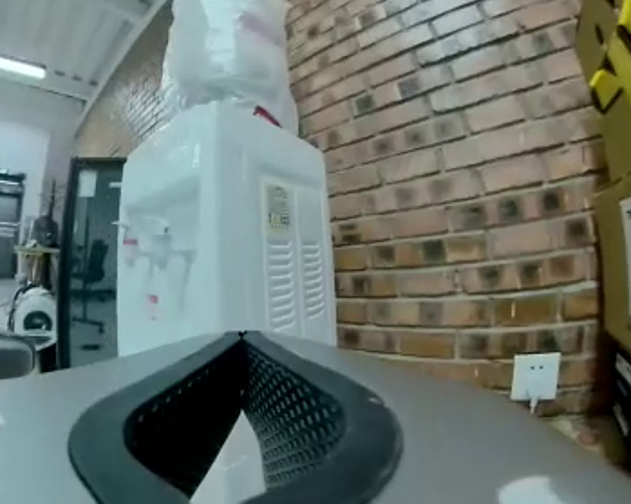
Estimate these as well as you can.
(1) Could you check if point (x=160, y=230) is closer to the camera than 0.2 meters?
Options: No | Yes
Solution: No
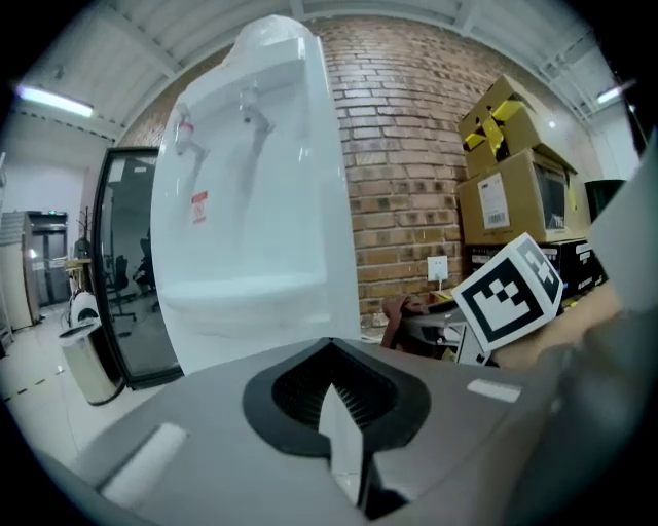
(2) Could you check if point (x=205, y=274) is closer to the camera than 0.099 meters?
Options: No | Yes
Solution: No
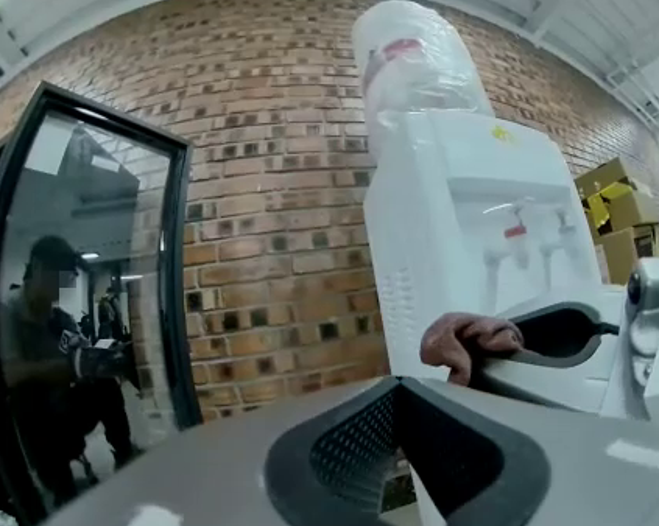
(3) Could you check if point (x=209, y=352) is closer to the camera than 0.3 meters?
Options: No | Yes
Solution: No
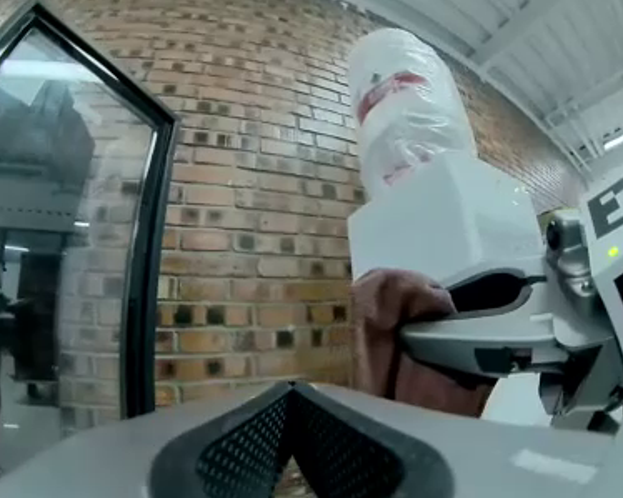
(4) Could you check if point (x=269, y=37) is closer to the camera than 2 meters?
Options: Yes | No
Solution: Yes
